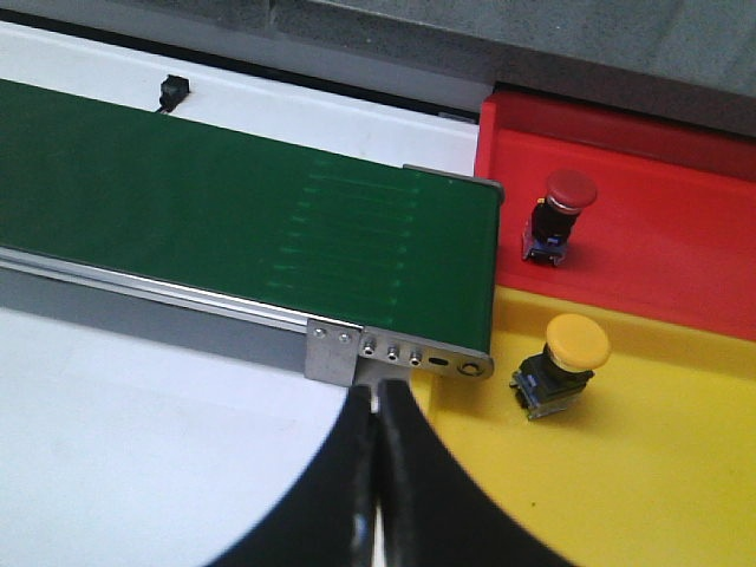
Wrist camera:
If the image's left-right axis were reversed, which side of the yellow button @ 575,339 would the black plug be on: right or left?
right
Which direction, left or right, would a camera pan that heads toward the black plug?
left
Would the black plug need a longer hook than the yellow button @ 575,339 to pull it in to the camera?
yes
